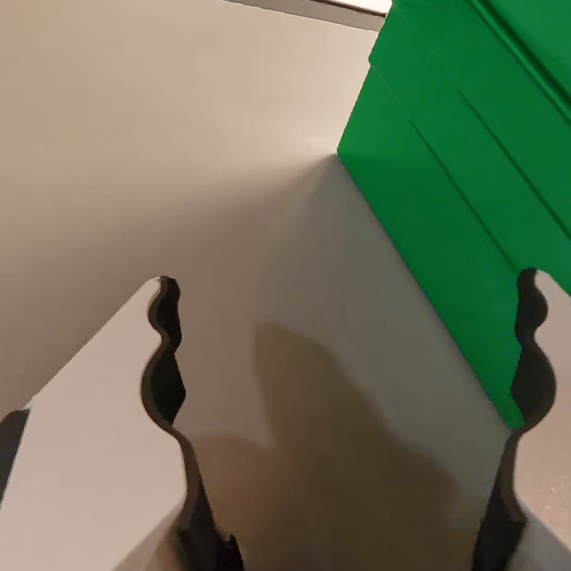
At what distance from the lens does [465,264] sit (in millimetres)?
209

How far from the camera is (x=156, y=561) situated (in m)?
0.066

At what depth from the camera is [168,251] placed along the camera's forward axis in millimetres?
199

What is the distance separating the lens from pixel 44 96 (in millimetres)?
223

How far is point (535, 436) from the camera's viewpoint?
7.5 cm

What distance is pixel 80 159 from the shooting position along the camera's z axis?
21.1cm
